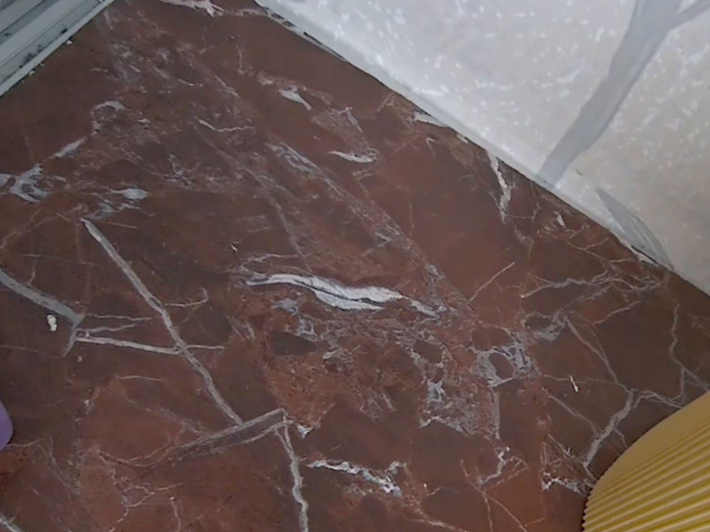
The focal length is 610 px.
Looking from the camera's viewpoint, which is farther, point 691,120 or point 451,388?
point 691,120

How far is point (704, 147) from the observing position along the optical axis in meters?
0.47

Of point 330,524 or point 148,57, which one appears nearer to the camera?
point 330,524

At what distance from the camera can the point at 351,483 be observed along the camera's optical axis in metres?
0.34

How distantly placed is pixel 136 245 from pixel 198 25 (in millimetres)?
184

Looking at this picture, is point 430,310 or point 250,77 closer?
point 430,310

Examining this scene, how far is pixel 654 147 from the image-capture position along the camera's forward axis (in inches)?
19.33

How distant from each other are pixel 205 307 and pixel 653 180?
37.6 centimetres

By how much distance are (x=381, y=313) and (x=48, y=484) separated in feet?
0.67

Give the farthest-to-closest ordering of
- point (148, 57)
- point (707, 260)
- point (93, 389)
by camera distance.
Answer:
point (707, 260)
point (148, 57)
point (93, 389)

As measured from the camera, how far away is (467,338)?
416 mm

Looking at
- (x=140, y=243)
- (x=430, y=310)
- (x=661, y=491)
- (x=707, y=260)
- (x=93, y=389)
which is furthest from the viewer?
(x=707, y=260)

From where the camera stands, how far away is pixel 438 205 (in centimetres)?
47.3

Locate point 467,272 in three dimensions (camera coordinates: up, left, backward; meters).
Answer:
(-0.007, -0.085, -0.446)

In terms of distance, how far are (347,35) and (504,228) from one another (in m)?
0.20

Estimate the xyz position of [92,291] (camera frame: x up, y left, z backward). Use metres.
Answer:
(-0.016, 0.139, -0.362)

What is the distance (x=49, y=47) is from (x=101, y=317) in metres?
0.18

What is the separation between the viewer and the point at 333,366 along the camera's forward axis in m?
0.38

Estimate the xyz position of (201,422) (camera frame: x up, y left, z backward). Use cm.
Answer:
(-8.1, 8.0, -33.7)

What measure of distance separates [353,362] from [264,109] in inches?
7.43

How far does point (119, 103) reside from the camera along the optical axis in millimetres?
436

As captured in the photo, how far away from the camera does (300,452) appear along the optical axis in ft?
1.12

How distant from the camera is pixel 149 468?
319 millimetres
